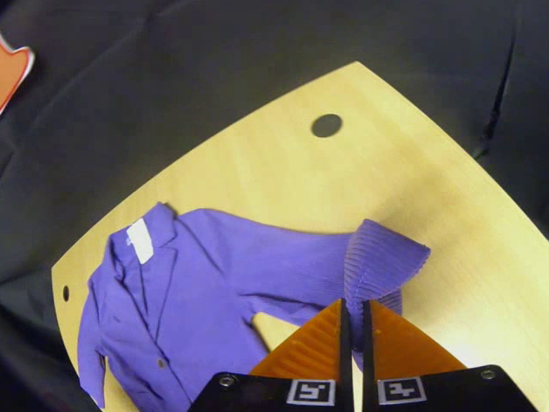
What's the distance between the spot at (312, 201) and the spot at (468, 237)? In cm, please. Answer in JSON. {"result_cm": 22.0}
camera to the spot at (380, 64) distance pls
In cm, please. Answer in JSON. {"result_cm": 47.1}
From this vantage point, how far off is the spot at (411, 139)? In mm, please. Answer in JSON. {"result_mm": 373}
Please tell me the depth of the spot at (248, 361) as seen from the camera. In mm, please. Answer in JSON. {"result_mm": 320}
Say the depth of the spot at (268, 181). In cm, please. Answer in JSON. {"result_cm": 44.9}
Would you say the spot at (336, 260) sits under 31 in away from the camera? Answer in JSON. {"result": true}
